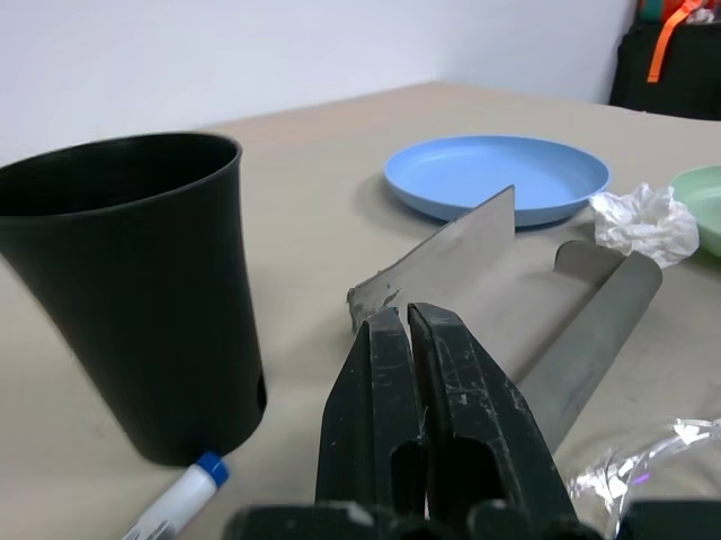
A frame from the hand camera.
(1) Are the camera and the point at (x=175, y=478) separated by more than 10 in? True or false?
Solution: false
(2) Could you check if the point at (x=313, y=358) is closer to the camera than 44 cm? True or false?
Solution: true
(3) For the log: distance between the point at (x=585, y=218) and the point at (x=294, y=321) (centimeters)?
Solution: around 22.3 cm
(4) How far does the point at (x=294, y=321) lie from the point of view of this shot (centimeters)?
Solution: around 24.3 cm
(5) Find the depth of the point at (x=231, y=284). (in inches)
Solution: around 5.7 in
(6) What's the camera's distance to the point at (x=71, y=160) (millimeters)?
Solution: around 144 mm
